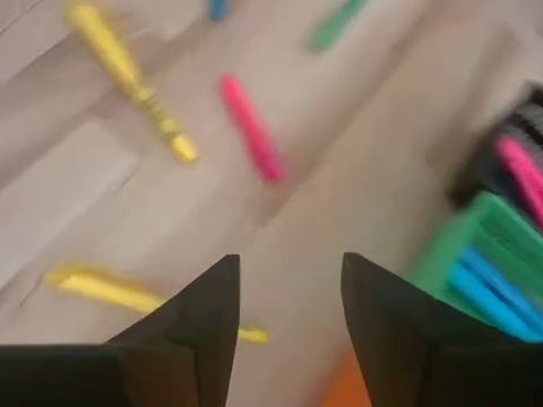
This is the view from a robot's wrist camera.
Point [449, 224] farther than point [62, 338] by? Answer: About 103 mm
So how far away from us is point [414, 165] in this picture? Answer: About 306 mm
Point [196, 300] nearer to the lens than point [533, 59]? Answer: Yes
How far away does point [517, 283] sit from the point where this was shot? Answer: About 293 mm
Where along the depth axis is point [65, 331], counting from the camera? Answer: About 202 mm
Let me check the distance from point [517, 283] to point [196, 300]. Answer: About 307 mm
